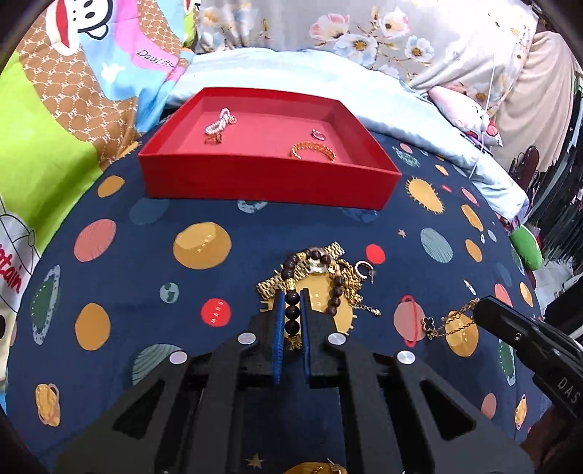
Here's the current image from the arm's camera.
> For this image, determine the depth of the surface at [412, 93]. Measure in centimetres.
87.5 centimetres
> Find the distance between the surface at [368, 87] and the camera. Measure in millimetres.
671 millimetres
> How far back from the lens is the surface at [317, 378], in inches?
2.5 inches
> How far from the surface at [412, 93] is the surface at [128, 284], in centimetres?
132.6 centimetres
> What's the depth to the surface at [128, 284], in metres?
0.127 metres
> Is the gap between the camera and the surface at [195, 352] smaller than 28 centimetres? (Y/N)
Y
